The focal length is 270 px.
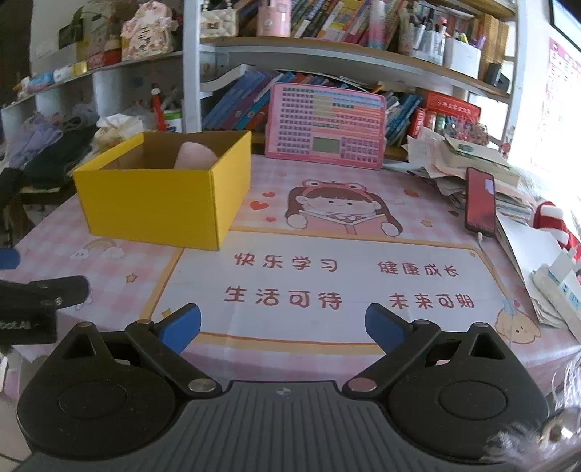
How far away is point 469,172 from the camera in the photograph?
1.634 ft

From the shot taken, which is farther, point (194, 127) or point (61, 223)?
point (194, 127)

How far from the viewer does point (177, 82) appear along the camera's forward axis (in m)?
0.85

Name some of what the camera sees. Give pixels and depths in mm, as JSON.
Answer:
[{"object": "pink keyboard toy", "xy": [325, 127], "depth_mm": 673}, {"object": "red phone", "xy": [479, 203], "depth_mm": 465}]

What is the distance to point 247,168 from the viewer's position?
490 mm

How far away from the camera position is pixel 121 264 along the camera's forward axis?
0.32 meters

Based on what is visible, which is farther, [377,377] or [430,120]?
[430,120]

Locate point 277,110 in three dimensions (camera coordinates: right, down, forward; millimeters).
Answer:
(-34, -334, 667)

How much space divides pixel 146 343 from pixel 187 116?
74.0 centimetres

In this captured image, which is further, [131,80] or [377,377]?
[131,80]

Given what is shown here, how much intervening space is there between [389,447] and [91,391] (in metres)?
0.07

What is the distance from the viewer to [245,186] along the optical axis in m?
0.49

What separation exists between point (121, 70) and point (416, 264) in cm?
114.3

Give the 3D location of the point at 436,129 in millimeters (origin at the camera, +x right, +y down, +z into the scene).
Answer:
(483, -352, 757)

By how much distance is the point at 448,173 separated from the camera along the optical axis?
1.683 ft

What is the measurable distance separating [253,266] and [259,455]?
1.023 ft

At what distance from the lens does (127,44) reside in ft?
1.75

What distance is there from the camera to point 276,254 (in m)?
0.37
